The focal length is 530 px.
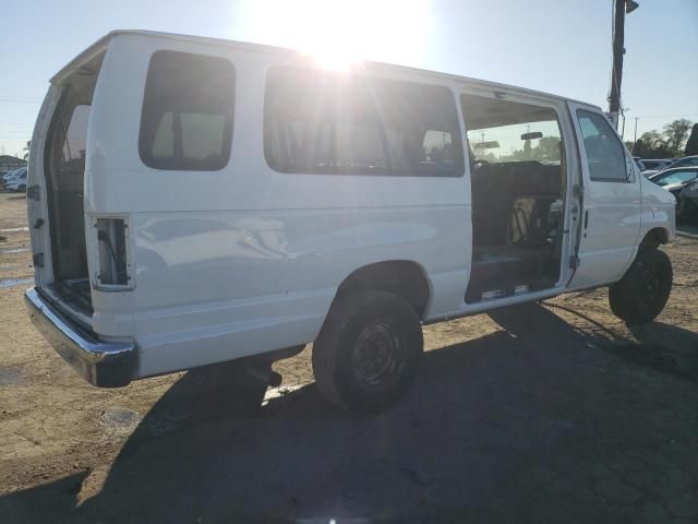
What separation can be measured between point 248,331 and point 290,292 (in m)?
0.33

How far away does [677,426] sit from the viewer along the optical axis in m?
3.57

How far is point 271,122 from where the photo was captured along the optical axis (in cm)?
301

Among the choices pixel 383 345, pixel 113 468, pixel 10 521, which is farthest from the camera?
pixel 383 345

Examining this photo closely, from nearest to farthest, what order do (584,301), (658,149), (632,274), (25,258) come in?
(632,274) → (584,301) → (25,258) → (658,149)

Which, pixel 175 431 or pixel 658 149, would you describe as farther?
pixel 658 149

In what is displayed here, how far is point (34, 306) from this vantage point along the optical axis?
3561 mm

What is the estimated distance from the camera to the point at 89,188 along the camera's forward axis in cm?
253

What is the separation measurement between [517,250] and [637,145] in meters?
2.65

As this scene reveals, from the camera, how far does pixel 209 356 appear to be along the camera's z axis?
9.45 feet

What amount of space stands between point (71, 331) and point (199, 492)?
1.13m

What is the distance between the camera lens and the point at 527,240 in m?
5.82

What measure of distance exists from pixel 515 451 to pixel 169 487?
6.64ft

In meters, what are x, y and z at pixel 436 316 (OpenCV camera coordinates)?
(0.66, 0.40, 3.97)

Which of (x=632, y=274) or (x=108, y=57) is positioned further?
(x=632, y=274)

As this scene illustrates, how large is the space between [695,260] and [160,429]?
32.2ft

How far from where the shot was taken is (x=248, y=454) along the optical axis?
323 cm

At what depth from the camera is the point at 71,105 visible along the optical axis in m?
3.87

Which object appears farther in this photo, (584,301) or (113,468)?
(584,301)

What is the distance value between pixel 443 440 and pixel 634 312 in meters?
3.58

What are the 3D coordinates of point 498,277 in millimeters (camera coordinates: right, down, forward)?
(1392, 147, 4930)

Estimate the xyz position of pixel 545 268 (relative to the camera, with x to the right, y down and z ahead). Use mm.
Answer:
(1952, 59, 5266)

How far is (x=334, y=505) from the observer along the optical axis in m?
2.72
